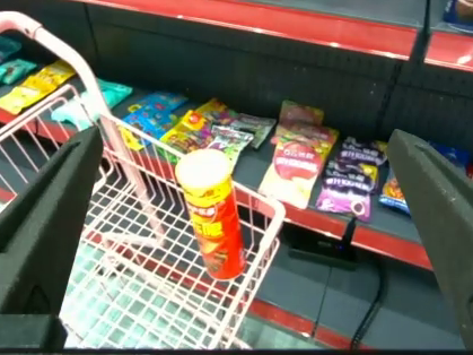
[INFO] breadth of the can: 6.4 cm
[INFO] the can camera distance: 46.4 cm
